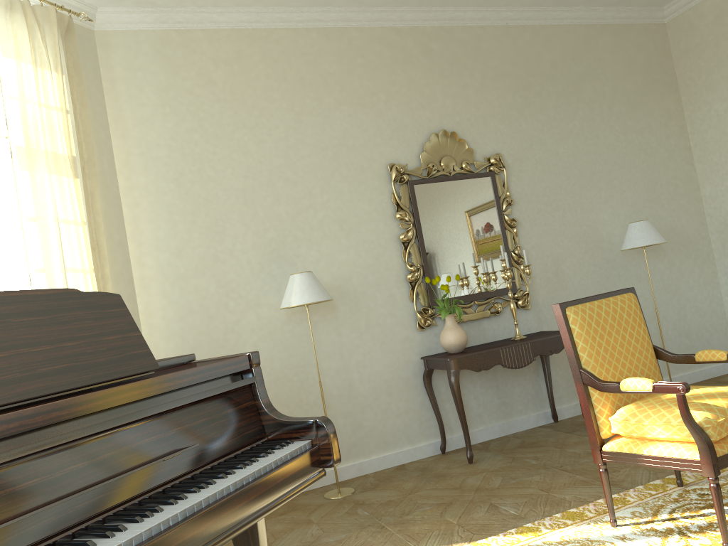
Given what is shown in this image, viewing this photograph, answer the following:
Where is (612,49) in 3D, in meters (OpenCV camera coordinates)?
(2.37, -2.13, 6.02)

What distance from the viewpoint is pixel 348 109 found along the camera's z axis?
16.5 ft

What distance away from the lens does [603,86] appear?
19.5 feet

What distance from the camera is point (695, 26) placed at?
5979 millimetres

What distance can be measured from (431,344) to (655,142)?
3078 millimetres

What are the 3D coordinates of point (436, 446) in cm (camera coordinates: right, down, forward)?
(57, 136, 495)

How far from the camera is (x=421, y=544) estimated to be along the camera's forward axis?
10.5ft

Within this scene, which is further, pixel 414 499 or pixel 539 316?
pixel 539 316

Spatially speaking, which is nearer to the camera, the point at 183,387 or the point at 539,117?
the point at 183,387

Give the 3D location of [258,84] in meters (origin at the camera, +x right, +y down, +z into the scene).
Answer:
(-0.80, -1.43, 4.80)

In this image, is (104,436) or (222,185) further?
(222,185)

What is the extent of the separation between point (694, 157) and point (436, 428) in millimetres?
3773

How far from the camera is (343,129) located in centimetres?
500

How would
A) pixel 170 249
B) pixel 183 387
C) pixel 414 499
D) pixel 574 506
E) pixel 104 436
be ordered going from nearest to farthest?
1. pixel 104 436
2. pixel 183 387
3. pixel 574 506
4. pixel 414 499
5. pixel 170 249

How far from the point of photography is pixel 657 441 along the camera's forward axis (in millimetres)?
2808

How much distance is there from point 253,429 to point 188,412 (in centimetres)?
29

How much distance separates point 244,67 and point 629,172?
364cm

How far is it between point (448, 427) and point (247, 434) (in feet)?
10.6

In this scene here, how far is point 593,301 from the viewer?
10.5 feet

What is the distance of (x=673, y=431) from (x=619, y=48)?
4.52m

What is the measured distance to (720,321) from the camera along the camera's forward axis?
6.10m

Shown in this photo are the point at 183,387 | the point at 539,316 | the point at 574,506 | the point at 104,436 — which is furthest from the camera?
the point at 539,316

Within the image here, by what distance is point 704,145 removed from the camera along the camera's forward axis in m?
6.08
